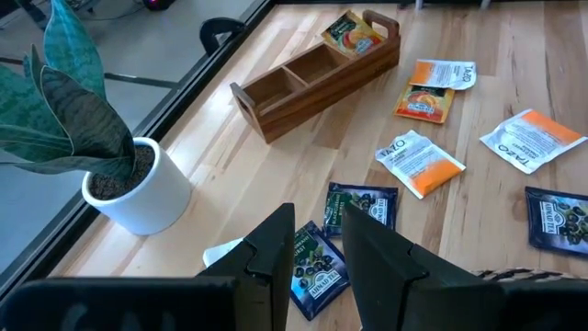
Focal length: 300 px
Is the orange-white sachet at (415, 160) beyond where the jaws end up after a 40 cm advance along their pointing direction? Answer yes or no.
No.
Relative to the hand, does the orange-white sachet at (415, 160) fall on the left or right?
Right.
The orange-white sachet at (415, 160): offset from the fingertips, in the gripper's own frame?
Right by 12.7 cm, down by 5.3 cm, forward by 22.9 cm.
